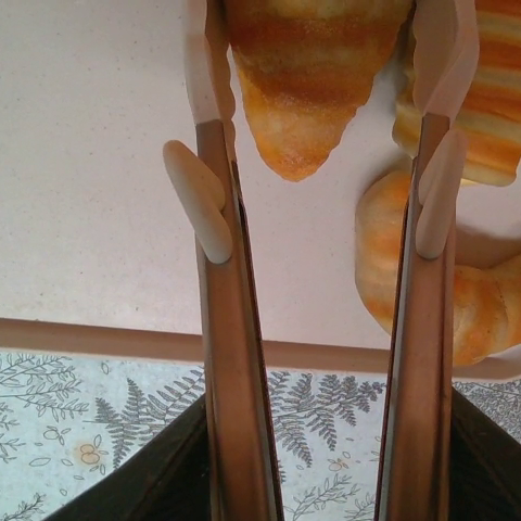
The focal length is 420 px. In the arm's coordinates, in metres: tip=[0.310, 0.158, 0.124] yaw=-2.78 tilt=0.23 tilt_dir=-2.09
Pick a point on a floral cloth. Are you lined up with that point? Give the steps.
Floral cloth: at (58, 420)
Spot straight below the gripper: (327, 405)
Offset right in the image ≈ -0.118 m
Offset up in the image ≈ -0.079 m
Image right, in the arm's axes = (cos(yaw), sin(yaw)) = (cos(-2.78), sin(-2.78)) = (-0.935, -0.354)
Image up, in the arm's axes = (-sin(yaw), cos(yaw)) = (0.354, -0.935)
Move = offset right × image right + offset up × image up = -0.118 × (-0.935, -0.354) + (-0.079) × (0.354, -0.935) = (0.082, 0.116) m
New position = tip + move = (0.310, 0.158) + (0.082, 0.116) = (0.392, 0.274) m
Distance to move = √(0.082² + 0.116²) = 0.142 m
Lined up (within 0.02 m)? 0.142 ≥ 0.02, so no
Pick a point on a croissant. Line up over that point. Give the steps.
Croissant: at (308, 56)
Spot straight below the gripper: (327, 405)
Offset right in the image ≈ 0.008 m (as if seen from straight overhead; perspective puts the point's pixel left of the landing spot)
Offset up in the image ≈ 0.081 m
Image right, in the arm's axes = (cos(yaw), sin(yaw)) = (cos(-2.78), sin(-2.78)) = (-0.935, -0.354)
Image up, in the arm's axes = (-sin(yaw), cos(yaw)) = (0.354, -0.935)
Move = offset right × image right + offset up × image up = 0.008 × (-0.935, -0.354) + 0.081 × (0.354, -0.935) = (0.021, -0.079) m
New position = tip + move = (0.310, 0.158) + (0.021, -0.079) = (0.331, 0.079) m
Distance to move = √(0.021² + (-0.079)²) = 0.082 m
Lined up before moving (within 0.02 m)? 0.082 ≥ 0.02, so no
